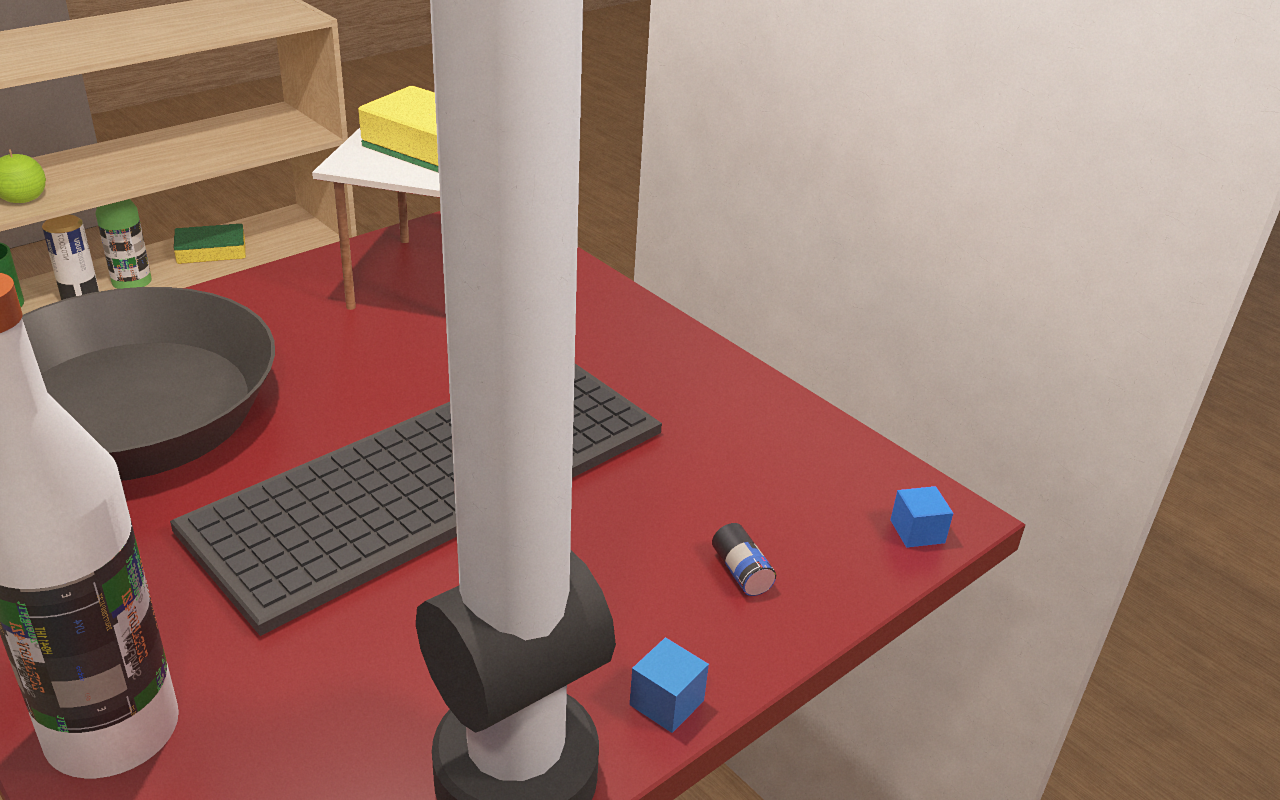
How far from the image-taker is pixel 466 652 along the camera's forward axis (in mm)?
576

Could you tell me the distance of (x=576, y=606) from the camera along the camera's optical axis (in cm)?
60.3

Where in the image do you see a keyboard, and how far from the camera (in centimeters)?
(366, 508), 85.4 centimeters

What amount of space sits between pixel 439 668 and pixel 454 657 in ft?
0.10

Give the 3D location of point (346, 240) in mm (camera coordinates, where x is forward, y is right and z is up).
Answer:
(1066, -265, 144)

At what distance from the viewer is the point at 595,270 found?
119.5 centimetres

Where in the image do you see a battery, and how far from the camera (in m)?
(743, 559), 0.822 m

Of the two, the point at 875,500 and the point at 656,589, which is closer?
the point at 656,589

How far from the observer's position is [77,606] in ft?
1.99

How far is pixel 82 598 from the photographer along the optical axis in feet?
1.98

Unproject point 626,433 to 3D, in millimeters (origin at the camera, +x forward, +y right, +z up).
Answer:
(950, -11, -27)

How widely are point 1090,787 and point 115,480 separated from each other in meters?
1.66

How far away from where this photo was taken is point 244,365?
100.4 cm

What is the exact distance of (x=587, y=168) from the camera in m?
3.60

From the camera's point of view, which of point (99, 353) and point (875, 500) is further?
point (99, 353)

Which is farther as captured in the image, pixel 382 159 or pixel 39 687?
pixel 382 159

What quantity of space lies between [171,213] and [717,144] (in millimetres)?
2304

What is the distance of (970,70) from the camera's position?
107.2cm

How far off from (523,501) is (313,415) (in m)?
0.49
